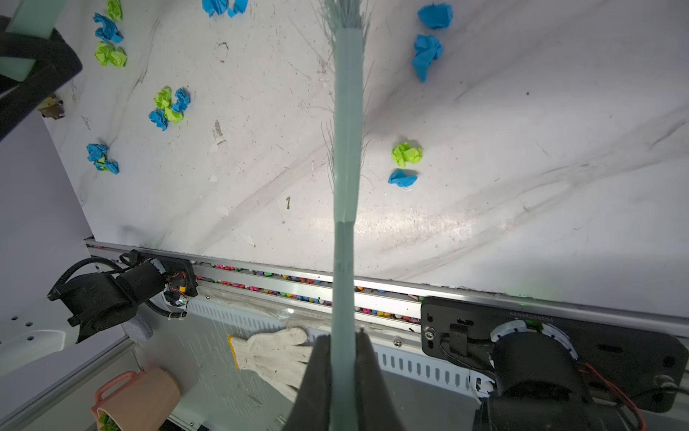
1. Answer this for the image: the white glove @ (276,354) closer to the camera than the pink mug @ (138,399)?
yes
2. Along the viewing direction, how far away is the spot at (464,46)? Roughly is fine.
approx. 19 cm
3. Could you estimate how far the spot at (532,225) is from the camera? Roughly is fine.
approx. 21 cm
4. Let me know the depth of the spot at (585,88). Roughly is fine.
approx. 17 cm
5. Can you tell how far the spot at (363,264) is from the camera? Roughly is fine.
approx. 29 cm
